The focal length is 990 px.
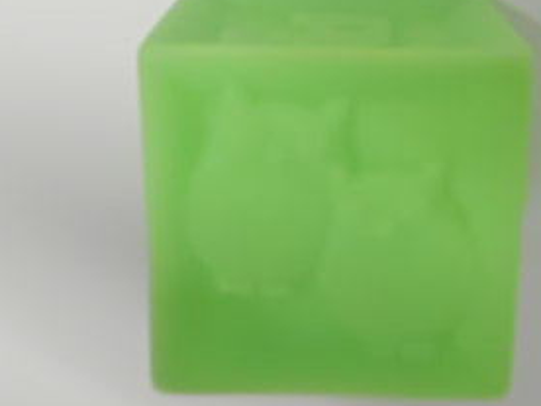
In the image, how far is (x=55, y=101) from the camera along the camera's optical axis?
188 mm

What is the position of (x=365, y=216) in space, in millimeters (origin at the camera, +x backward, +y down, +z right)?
(-135, 2, 13)

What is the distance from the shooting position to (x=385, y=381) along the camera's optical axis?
0.144 metres

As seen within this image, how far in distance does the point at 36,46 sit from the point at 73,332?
5.8cm

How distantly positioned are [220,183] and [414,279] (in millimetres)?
30

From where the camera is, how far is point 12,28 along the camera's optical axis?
0.603 ft

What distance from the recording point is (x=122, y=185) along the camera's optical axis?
0.193 m

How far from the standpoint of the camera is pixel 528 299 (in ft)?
0.632

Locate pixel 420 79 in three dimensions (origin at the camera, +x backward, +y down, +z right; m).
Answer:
(-0.129, -0.016, 0.020)

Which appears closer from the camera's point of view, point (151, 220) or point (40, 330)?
point (151, 220)

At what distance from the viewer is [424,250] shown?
136mm

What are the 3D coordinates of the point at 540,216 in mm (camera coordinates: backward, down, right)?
(-187, 3, 51)

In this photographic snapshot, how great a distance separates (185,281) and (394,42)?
0.044m

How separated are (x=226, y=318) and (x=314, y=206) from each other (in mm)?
21

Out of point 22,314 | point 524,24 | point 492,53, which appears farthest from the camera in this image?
point 22,314

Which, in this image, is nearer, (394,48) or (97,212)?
(394,48)

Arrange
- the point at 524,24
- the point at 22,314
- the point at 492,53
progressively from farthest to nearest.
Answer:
the point at 22,314 > the point at 524,24 > the point at 492,53

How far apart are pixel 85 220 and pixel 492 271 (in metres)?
0.089

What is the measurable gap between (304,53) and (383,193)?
0.022 m

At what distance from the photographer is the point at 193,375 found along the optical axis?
14.5 centimetres

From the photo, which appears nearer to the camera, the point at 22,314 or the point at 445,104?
the point at 445,104

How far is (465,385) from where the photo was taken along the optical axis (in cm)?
14.3

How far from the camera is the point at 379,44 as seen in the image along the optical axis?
132 mm
